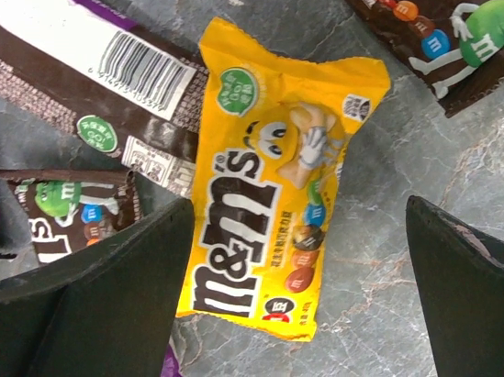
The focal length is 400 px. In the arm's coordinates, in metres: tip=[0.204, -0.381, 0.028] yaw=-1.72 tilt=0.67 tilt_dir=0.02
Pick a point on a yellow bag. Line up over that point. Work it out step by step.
Yellow bag: pixel (279, 184)
Going straight down, the gripper lands at: (297, 207)
Gap right in the picture ≈ -0.004 m
Gap up in the picture ≈ 0.013 m
Picture right, in the arm's axes = (cos(yaw), sin(yaw)) = (cos(-1.72), sin(-1.72)) = (-0.149, -0.989)
Picture up, in the arm's axes = (-sin(yaw), cos(yaw)) = (0.989, -0.149)
Move = gap right × picture right + gap up × picture up = -0.004 × (-0.149, -0.989) + 0.013 × (0.989, -0.149) = (0.013, 0.002) m
New position = tip + move = (0.204, -0.381) + (0.013, 0.002) = (0.217, -0.379) m
Length of the move = √(0.013² + 0.002²) = 0.013 m
Lined up to begin with (within 0.02 m)? 0.013 < 0.02, so yes
